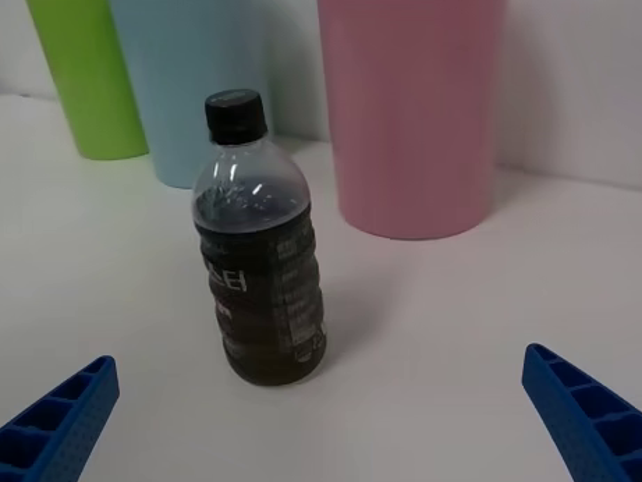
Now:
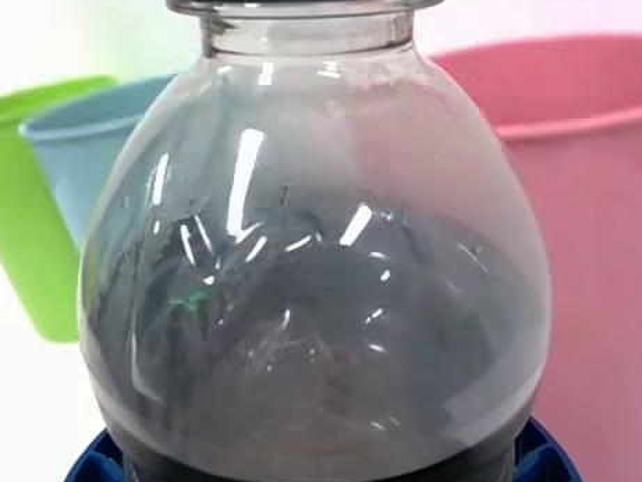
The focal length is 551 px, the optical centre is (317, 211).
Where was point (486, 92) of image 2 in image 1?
out of view
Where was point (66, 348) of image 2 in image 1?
[104, 165]
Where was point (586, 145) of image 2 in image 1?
out of view
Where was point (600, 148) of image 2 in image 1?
out of view
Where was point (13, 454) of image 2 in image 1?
[75, 210]
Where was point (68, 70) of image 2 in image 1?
out of view
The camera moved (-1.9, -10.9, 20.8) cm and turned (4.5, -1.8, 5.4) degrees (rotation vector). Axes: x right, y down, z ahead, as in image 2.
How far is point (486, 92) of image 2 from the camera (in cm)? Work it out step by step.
Same point in image 1: out of view, so can't triangulate
Depth by eye ≈ 32.9 cm
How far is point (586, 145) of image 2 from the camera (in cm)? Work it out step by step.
Same point in image 1: out of view, so can't triangulate
Depth by eye ≈ 18.0 cm
